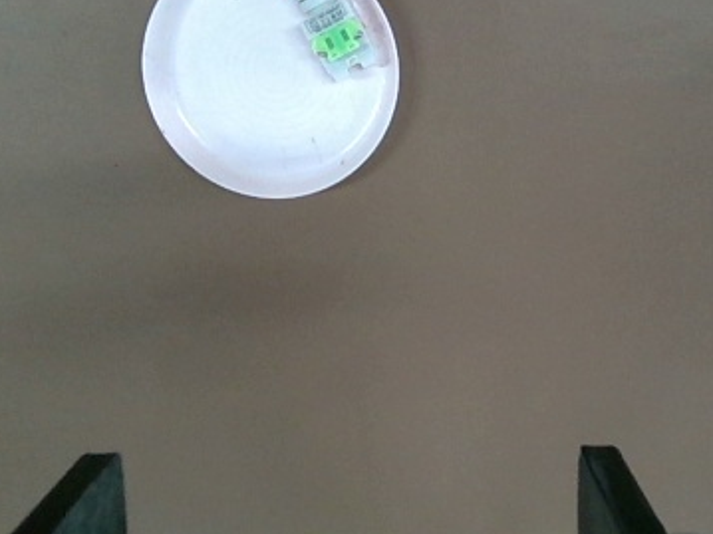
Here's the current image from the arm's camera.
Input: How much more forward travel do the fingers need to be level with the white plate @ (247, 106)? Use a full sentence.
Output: Only counting the approach direction, the white plate @ (247, 106) is forward of the fingertip plane by 41.5 centimeters.
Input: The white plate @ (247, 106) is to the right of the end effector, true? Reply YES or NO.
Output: NO
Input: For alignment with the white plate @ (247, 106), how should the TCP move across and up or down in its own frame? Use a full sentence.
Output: The in-plane displacement from the gripper axis to the white plate @ (247, 106) amounts to 10.8 centimeters to the left and 7.7 centimeters up.
